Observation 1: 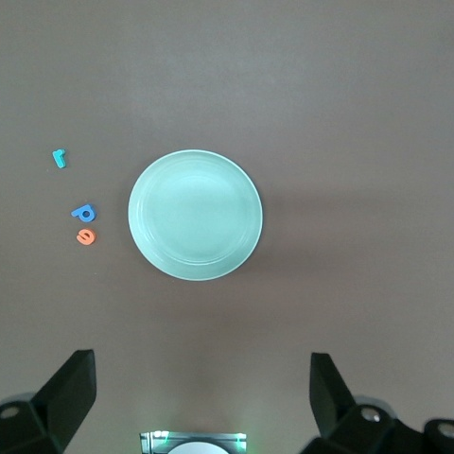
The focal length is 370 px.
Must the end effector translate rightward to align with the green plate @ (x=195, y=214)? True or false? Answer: False.
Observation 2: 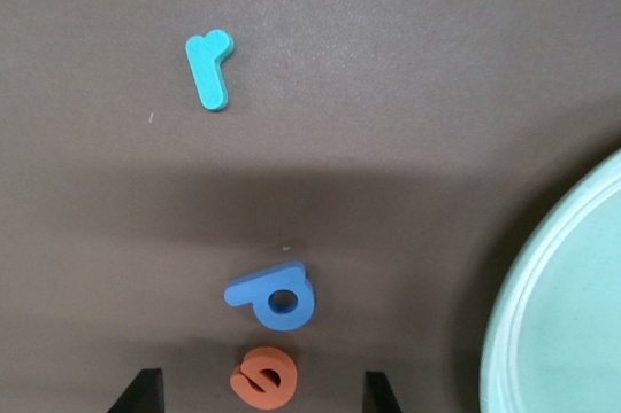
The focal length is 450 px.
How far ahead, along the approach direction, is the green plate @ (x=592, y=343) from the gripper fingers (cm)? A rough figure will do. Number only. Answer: 1
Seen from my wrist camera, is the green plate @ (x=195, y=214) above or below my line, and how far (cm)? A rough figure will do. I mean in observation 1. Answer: up by 3
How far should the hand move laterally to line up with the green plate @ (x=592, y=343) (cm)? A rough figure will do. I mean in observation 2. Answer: right by 13
